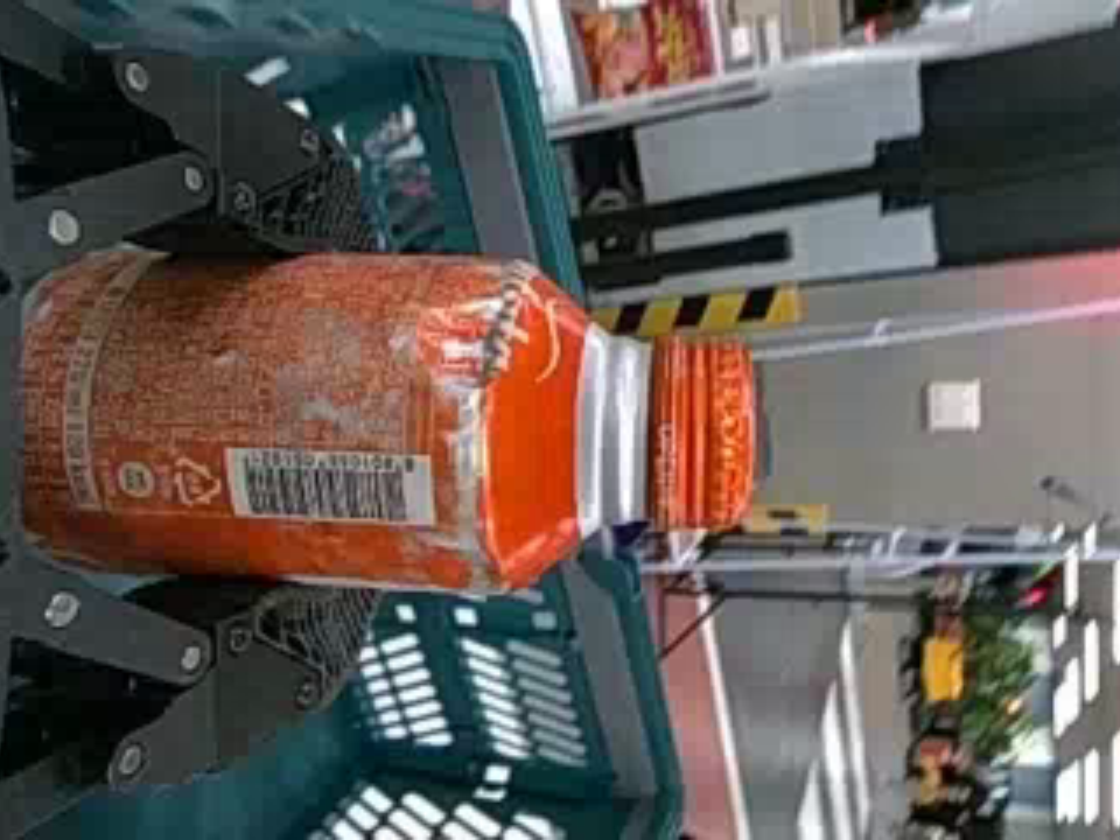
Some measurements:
Question: How wide must the gripper open to fit around the white-backed barcode located at [330, 488]?
Answer: 0.012 meters.

Question: Say the depth of the ribbed orange cap located at [705, 432].
Answer: 0.143 meters.

Question: Verify: width of the ribbed orange cap located at [705, 432] > 0.04 meters?
Answer: No.

Question: Determine the length of the ribbed orange cap located at [705, 432].
Answer: 0.038 meters.

Question: What is the distance between the white-backed barcode located at [330, 488] and the ribbed orange cap located at [705, 432], measured point to point?
Answer: 0.066 meters.

